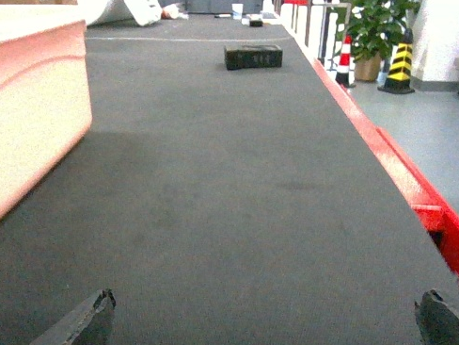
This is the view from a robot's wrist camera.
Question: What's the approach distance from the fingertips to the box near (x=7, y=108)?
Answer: 21.2 centimetres

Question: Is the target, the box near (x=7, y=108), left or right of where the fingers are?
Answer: left

